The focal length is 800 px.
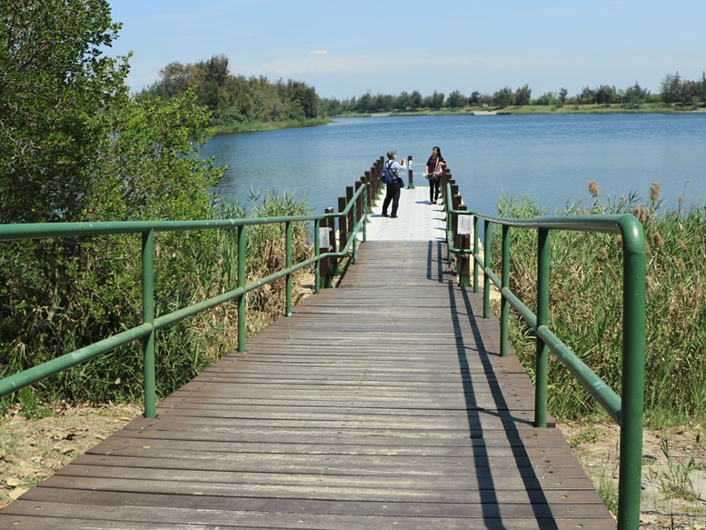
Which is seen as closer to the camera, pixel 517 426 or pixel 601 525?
pixel 601 525

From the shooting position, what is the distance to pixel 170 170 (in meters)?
8.81

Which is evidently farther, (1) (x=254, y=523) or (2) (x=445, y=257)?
(2) (x=445, y=257)

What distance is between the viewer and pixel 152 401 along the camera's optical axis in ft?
14.0

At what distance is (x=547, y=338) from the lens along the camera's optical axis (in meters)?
3.51

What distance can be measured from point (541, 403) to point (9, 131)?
5917 millimetres

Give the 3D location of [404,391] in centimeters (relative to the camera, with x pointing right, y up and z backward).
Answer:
(33, -80, -506)

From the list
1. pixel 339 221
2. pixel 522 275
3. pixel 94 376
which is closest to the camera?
pixel 94 376

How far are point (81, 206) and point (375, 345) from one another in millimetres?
3661

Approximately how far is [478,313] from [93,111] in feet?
15.4

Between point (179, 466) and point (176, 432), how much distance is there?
0.54 m

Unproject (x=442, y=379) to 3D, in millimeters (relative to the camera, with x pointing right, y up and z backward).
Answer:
(602, -766, -5343)

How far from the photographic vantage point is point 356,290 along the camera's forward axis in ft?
35.9

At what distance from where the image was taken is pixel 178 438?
399cm

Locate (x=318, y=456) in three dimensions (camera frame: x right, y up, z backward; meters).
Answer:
(-0.16, -0.89, -3.72)

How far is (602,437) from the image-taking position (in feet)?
23.0

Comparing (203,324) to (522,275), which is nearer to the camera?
(203,324)

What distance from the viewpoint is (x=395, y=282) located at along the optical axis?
1187cm

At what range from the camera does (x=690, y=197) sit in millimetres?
30400

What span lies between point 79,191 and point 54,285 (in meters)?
1.02

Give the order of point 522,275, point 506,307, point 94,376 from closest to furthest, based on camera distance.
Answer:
point 506,307 → point 94,376 → point 522,275

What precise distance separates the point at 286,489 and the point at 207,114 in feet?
22.6

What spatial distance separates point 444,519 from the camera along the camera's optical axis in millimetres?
3003
